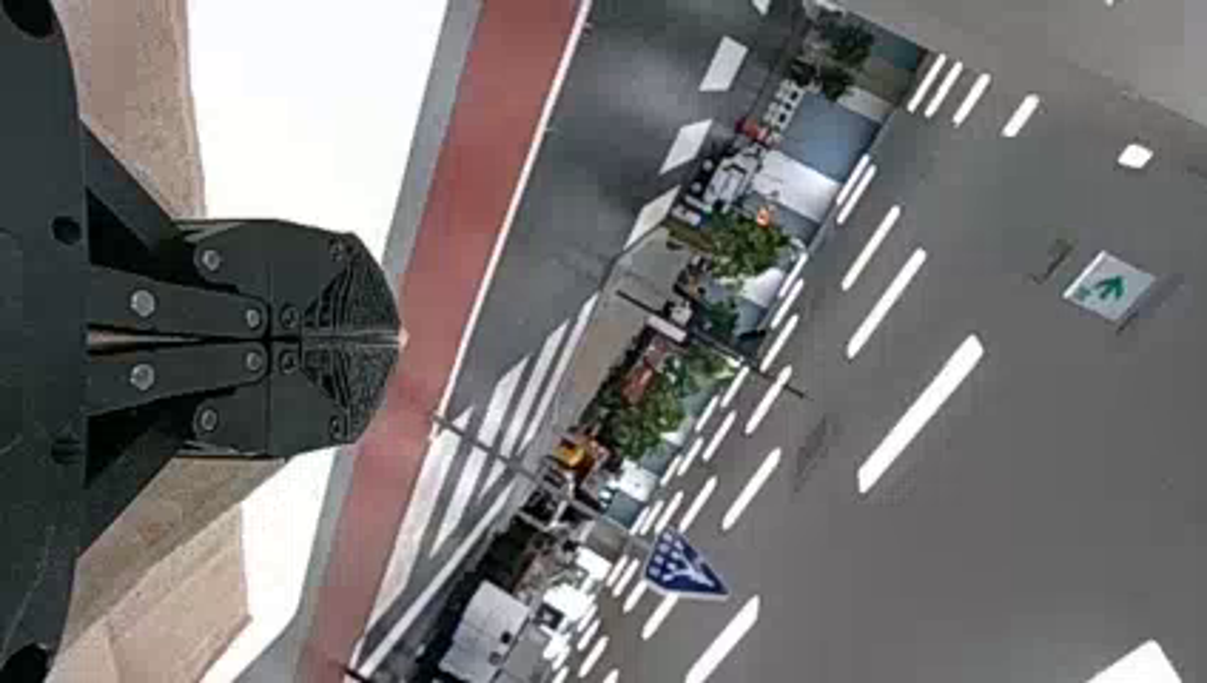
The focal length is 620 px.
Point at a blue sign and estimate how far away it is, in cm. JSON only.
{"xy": [687, 564], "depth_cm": 349.2}
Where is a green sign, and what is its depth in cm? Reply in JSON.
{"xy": [1108, 286], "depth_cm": 249.4}
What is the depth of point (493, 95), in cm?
243.8
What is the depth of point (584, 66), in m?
3.15
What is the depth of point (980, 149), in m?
5.83
